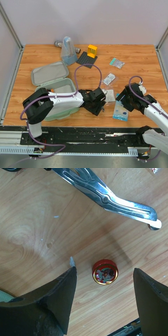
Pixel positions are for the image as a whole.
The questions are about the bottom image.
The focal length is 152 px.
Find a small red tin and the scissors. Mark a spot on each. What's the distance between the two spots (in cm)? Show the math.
Small red tin: pixel (105, 272), depth ≈ 14.6 cm
Scissors: pixel (109, 197), depth ≈ 11.9 cm
Gap across the image ≈ 6.3 cm
Depth gap = 14.6 − 11.9 = 2.7 cm
Total distance = √(gap across the image² + depth gap²) = √(6.3² + 2.7²) = 6.9 cm
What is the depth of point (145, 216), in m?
0.13
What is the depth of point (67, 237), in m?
0.14
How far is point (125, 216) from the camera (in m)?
0.13
